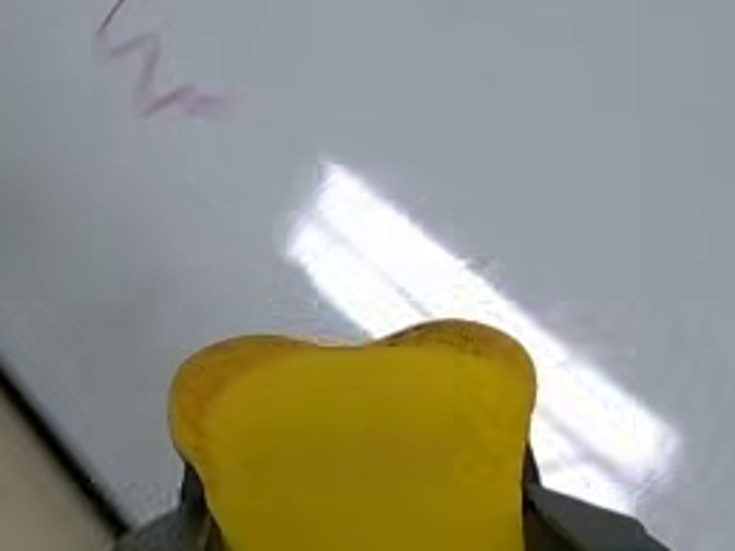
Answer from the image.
Tell me how far into the scene the point at (231, 166) sits, measured from the camera. (Unit: centimetres)
21.6
How far is the point at (404, 373) from me, looking through this camera? (Unit: centimetres)
10.1
Depth to the point at (92, 44), please. (Unit: centimetres)
23.4
How far is it from the point at (92, 44) over to the point at (231, 166)? (Unit: centimetres)
4.5
I want to know how far the point at (395, 401) is from the camera. (Unit: centimetres)
9.9
What's the camera's distance to the point at (481, 495)? (Unit: centimetres)
9.5
Give me the direct distance from the point at (395, 401) to the point at (481, 495). (Unit: centimetres)
1.1
